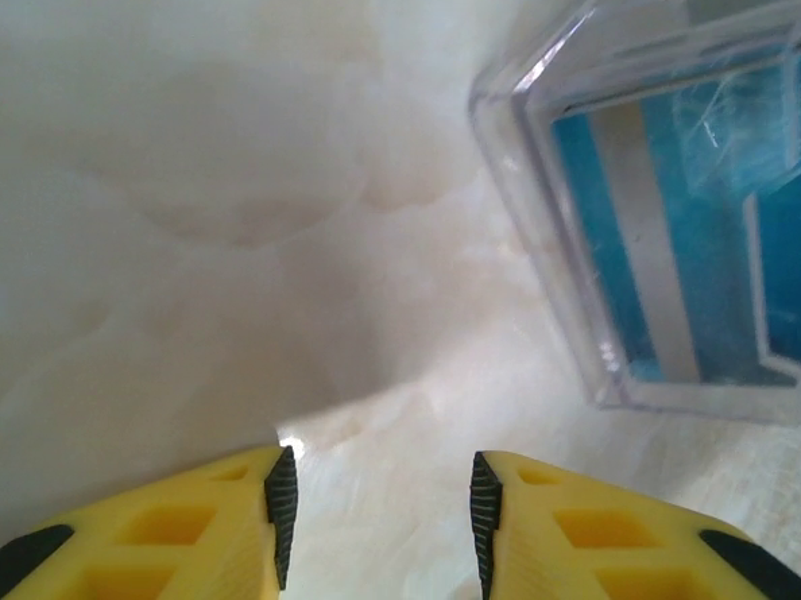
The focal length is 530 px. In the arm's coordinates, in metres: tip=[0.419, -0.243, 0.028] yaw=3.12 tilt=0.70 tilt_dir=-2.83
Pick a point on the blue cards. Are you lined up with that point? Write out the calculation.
Blue cards: pixel (712, 211)
Where the gripper would land, going straight down: (348, 448)
Error right in the picture ≈ 0.063 m
Error up in the picture ≈ 0.044 m
Picture right, in the arm's axes = (cos(yaw), sin(yaw)) = (cos(3.12), sin(3.12)) = (-1.000, 0.022)
Picture up, in the arm's axes = (-sin(yaw), cos(yaw)) = (-0.022, -1.000)
Move = error right · picture right + error up · picture up = 0.063 · (-1.000, 0.022) + 0.044 · (-0.022, -1.000) = (-0.064, -0.043) m
Goal = tip + move = (0.419, -0.243) + (-0.064, -0.043) = (0.355, -0.286) m
Distance to move = √((-0.064)² + (-0.043)²) = 0.077 m
Lined up (within 0.02 m)? 0.077 ≥ 0.02, so no
